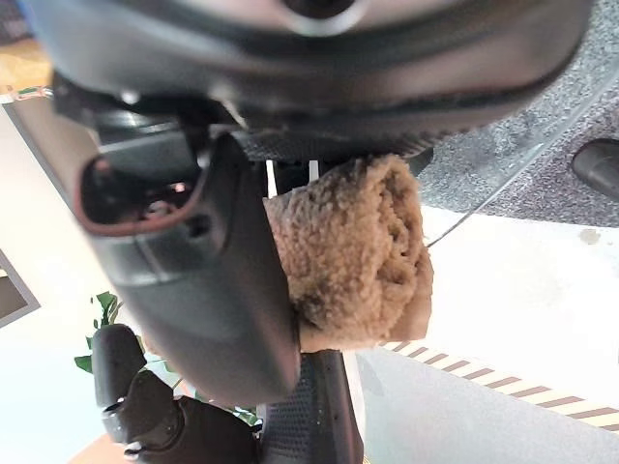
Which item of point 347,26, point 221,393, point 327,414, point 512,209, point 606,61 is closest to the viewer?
point 347,26

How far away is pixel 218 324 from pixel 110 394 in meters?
0.130

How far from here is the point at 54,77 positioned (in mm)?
47

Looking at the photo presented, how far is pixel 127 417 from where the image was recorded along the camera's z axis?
0.150 metres

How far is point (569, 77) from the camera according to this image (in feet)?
1.403

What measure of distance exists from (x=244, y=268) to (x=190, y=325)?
1.8cm

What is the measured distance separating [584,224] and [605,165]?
0.118 metres

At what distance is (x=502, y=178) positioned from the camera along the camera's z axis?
1.801 ft

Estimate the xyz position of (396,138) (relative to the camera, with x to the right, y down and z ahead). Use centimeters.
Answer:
(2.0, -2.4, 6.7)

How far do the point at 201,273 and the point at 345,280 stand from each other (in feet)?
0.139

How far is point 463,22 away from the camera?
0.136 ft

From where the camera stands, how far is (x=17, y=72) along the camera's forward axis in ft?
1.109

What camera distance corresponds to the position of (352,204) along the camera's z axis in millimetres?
81

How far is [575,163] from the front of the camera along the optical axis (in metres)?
0.461

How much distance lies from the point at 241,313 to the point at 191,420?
140 mm

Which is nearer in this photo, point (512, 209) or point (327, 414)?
point (327, 414)

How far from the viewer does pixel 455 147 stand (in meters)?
0.577

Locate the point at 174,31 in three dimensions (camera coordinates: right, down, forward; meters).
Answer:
(-0.018, -0.028, 0.039)

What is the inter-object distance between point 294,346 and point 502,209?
2.061 feet

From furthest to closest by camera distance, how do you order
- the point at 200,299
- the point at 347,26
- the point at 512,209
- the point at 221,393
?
the point at 512,209 > the point at 221,393 > the point at 200,299 > the point at 347,26

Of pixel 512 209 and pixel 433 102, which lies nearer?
pixel 433 102

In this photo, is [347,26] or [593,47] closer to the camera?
[347,26]

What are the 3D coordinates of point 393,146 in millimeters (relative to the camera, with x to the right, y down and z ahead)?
(21, -23, 72)
